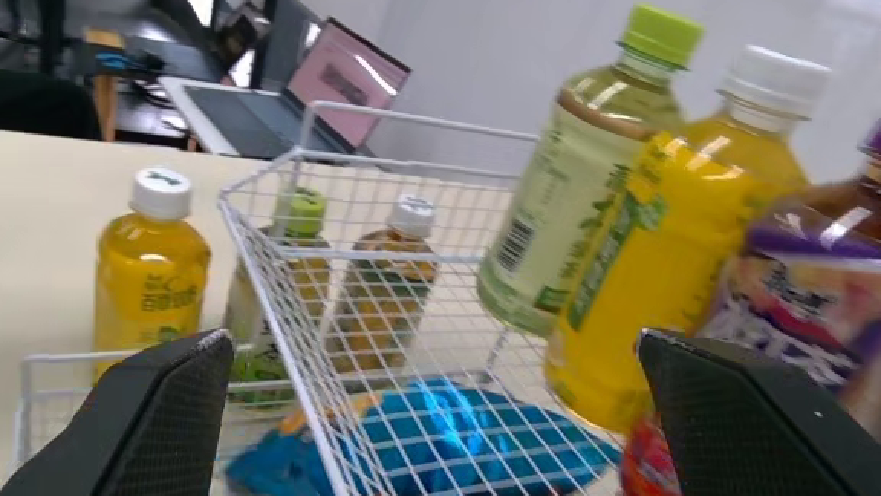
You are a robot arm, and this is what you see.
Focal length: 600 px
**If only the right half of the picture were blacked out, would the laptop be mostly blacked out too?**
no

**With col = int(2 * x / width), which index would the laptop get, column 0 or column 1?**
column 0

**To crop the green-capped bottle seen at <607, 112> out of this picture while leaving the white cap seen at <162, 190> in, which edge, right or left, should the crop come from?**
right

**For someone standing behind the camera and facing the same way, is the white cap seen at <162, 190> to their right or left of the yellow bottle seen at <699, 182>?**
left

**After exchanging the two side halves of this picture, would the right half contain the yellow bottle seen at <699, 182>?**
no

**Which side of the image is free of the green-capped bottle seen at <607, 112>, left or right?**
left

